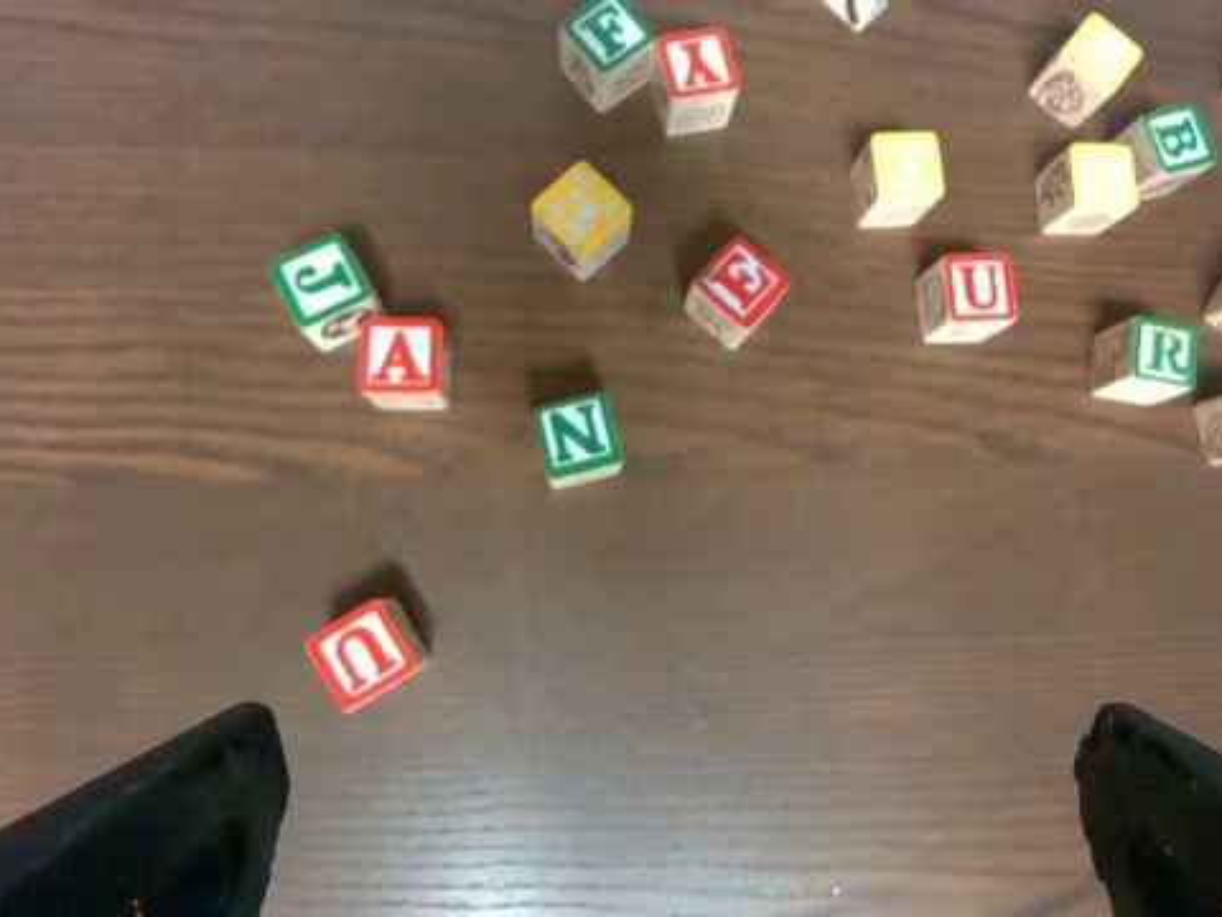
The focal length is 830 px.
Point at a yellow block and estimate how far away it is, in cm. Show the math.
Location: (581, 212)
Endpoints: (549, 187), (615, 254)
Apparent span = sqrt((615 - 549)**2 + (254 - 187)**2) = 94 px
True span ~ 3.8 cm
Depth = focal length * true span / apparent span = 830 * 3.8 / 94 = 33.6 cm
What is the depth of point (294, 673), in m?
0.32
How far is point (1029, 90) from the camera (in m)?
0.40
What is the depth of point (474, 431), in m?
0.34
